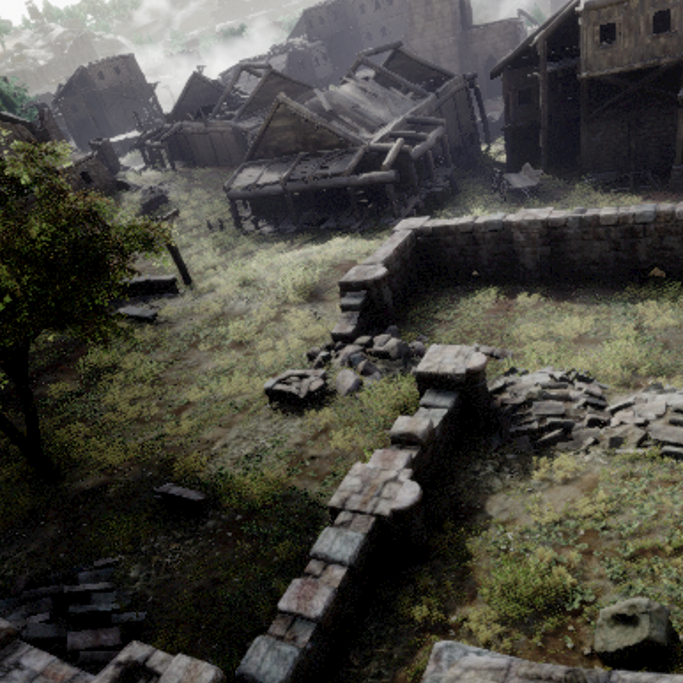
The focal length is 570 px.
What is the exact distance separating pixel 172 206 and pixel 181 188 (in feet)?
11.1

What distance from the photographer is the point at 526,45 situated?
3429cm

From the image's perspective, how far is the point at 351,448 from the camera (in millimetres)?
14169

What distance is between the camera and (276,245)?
106 ft

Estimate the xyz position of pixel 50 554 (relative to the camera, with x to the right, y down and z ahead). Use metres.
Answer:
(-6.41, 4.75, 12.53)

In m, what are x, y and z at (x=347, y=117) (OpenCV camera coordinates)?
(0.48, -12.60, 34.33)

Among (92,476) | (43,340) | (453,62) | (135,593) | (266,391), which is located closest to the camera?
(135,593)

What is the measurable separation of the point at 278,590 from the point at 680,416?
9400 millimetres

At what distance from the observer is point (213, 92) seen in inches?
2340

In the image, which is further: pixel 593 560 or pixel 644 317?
pixel 644 317

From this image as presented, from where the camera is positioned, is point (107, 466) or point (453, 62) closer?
point (107, 466)

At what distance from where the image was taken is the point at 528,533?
10.2m

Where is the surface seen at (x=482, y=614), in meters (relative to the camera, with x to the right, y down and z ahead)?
(2.34, 4.55, 8.80)

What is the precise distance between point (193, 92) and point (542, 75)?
3710cm

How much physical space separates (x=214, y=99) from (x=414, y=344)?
49760 mm

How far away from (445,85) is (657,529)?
36.2 metres

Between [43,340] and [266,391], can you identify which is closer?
[266,391]

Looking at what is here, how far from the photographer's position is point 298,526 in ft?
39.5

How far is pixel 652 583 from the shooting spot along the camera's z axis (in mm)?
8358

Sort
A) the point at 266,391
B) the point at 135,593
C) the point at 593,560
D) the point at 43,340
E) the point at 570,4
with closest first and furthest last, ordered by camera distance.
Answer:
the point at 593,560 < the point at 135,593 < the point at 266,391 < the point at 43,340 < the point at 570,4

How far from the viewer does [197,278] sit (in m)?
29.8

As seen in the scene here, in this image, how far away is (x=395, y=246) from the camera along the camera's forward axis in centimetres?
2212

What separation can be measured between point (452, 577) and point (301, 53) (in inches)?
2588
